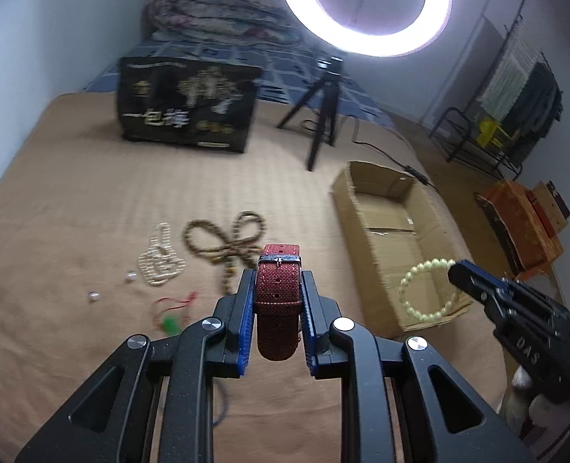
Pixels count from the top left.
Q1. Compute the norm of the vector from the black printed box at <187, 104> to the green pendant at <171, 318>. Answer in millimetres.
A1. 303 millimeters

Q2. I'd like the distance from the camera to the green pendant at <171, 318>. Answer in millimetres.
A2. 223 millimeters

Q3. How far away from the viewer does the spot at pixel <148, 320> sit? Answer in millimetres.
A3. 213 millimeters

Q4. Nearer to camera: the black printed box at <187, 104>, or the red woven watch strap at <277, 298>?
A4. the red woven watch strap

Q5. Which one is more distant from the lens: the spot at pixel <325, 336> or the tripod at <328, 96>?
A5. the tripod at <328, 96>

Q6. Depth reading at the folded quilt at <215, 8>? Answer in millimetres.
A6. 662 millimeters

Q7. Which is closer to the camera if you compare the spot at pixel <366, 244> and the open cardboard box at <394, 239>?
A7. the spot at pixel <366, 244>

